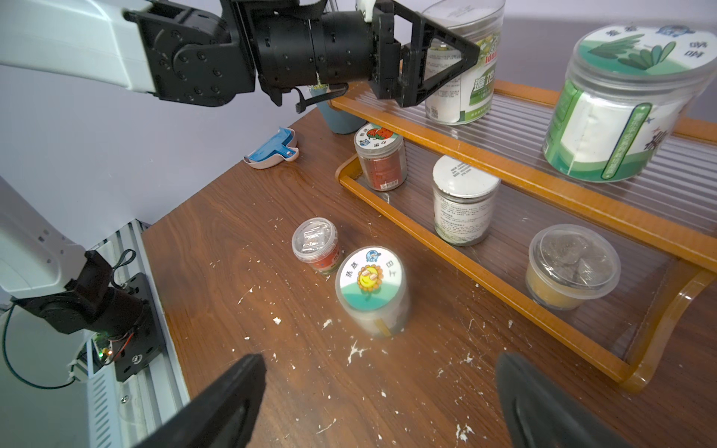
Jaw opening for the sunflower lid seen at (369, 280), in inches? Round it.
3 in
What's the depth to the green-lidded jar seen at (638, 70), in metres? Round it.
0.17 m
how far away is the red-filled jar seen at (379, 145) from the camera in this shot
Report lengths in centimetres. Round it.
41 cm
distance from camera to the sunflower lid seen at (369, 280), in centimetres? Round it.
30 cm
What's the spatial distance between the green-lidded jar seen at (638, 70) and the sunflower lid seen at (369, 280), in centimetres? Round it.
27 cm
